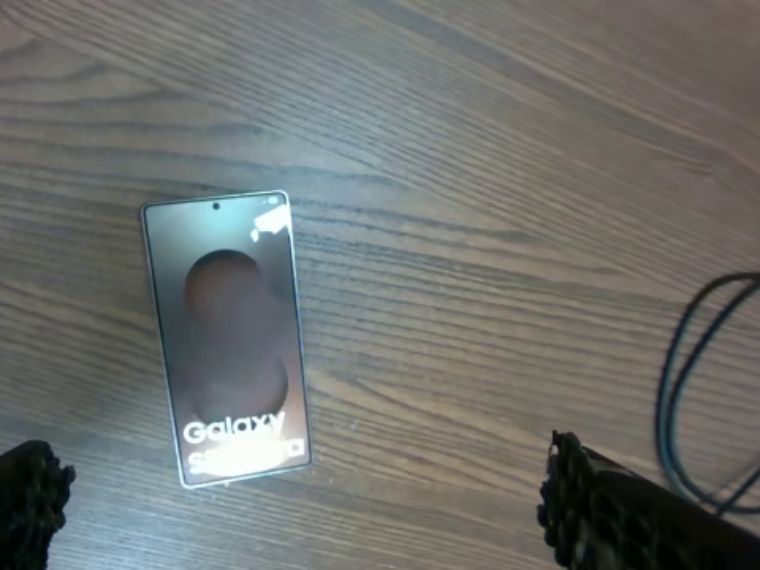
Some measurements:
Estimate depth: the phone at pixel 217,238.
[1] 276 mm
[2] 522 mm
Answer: [1]
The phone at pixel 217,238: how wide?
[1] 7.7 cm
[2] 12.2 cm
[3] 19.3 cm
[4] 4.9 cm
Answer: [1]
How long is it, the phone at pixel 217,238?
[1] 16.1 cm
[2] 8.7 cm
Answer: [1]
